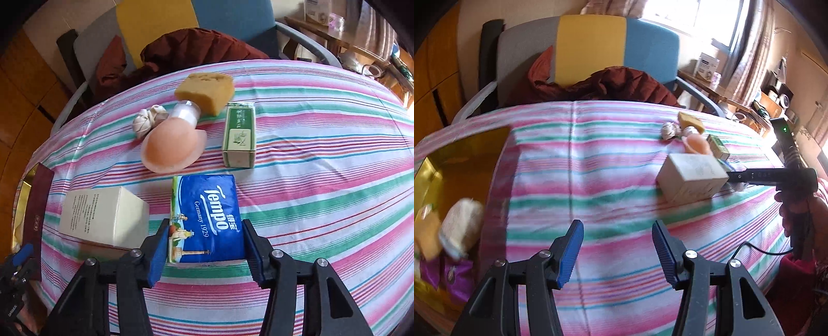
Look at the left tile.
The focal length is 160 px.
Operator: Tell me if the blue Tempo tissue pack near (207, 216) would slide into a 3.4 cm opening without touching the sides.
Robot: no
Operator: Give me the range from the camera to the blue Tempo tissue pack near (207, 216). Tell me briefly.
Robot: It's about 10.5 cm away.
Operator: What depth does the camera see the cream box near (103, 216) at? Tell me briefly.
Robot: About 10.7 cm from the camera.
